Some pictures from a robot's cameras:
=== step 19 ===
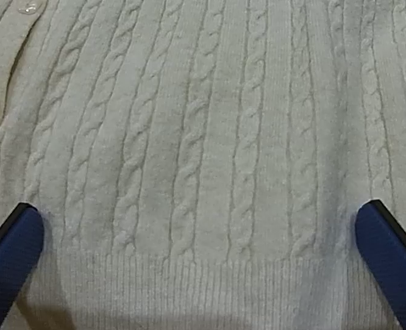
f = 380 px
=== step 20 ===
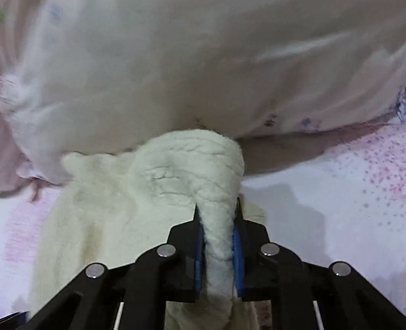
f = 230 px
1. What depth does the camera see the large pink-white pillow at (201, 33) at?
The large pink-white pillow at (201, 33) sits about 12.3 cm away.
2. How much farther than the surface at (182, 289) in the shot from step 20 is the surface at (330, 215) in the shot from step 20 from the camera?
Depth difference is 10.4 cm.
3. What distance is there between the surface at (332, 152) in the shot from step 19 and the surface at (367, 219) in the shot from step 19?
Looks like 2.6 cm.
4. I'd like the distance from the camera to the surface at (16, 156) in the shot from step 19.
I'd estimate 11.6 cm.
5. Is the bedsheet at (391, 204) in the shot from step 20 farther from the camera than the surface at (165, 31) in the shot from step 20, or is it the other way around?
Farther: the bedsheet at (391, 204) in the shot from step 20
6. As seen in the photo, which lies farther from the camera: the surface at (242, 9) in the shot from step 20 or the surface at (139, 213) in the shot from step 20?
Probably the surface at (139, 213) in the shot from step 20.
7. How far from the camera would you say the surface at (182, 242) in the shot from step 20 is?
Approximately 8.3 cm.
